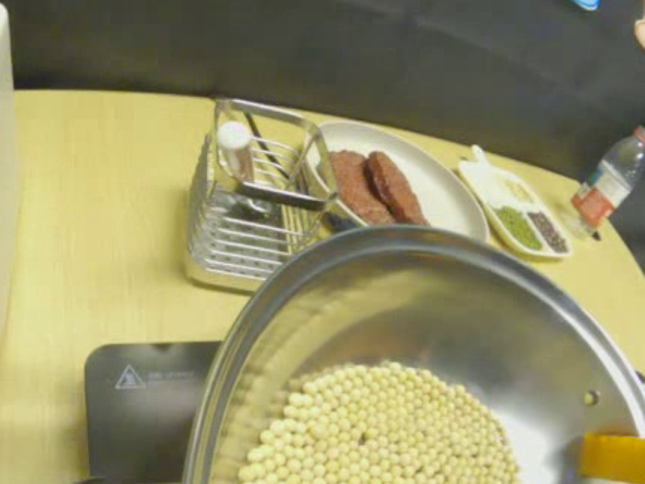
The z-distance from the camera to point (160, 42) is 446 millimeters.
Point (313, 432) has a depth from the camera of 214 millimeters.
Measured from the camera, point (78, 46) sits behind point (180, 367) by 183 millimeters.
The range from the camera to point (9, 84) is 245 millimeters.
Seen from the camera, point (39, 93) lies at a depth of 421 millimeters.
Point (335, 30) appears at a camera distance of 514 millimeters.
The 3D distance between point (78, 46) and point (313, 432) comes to 449 millimeters.
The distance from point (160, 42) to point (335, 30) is 201 millimeters.
